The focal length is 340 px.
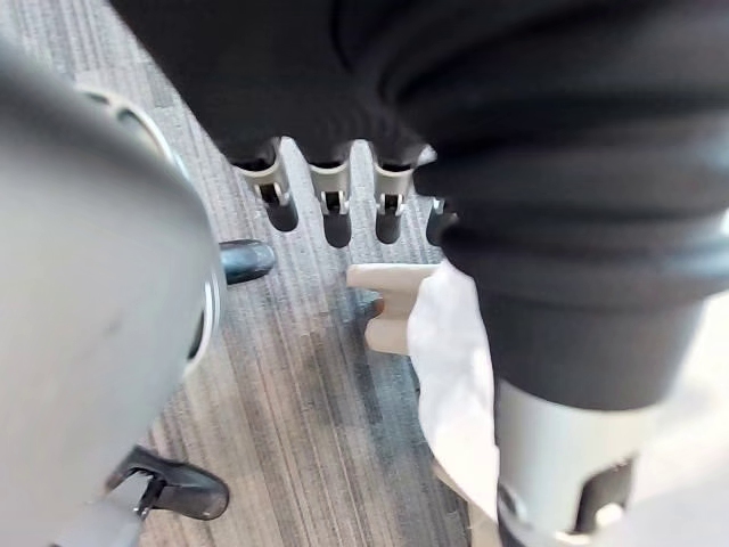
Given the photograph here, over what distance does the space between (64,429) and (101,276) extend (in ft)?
0.194

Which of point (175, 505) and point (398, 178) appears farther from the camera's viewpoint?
point (175, 505)

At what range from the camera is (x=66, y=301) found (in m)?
0.114

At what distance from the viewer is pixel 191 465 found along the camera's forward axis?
54.2cm

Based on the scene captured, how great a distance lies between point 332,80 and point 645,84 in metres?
0.054

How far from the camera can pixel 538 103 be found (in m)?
0.047

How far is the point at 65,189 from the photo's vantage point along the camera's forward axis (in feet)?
0.354

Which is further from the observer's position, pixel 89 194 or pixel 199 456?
pixel 199 456

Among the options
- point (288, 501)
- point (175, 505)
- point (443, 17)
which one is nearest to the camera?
point (443, 17)

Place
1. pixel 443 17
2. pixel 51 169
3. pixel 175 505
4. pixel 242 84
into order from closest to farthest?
pixel 443 17 → pixel 242 84 → pixel 51 169 → pixel 175 505

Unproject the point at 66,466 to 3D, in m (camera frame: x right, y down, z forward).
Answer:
(-0.120, 0.071, 0.134)

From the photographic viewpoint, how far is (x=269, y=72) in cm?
7.2

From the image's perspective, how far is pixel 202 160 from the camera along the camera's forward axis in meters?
0.540

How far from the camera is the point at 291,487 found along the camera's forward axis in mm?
595

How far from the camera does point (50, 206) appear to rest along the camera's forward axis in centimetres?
10.4

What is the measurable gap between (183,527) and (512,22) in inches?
28.96

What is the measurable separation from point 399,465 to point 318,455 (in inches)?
6.14

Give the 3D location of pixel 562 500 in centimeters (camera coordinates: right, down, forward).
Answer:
(3.7, 4.2, 6.8)

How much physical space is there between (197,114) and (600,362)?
0.106 m

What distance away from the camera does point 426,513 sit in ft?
2.179

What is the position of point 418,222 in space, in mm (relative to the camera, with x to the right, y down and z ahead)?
(84, -117, 650)

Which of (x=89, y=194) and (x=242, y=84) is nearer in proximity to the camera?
(x=242, y=84)

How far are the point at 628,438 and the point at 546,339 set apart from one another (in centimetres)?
2.3
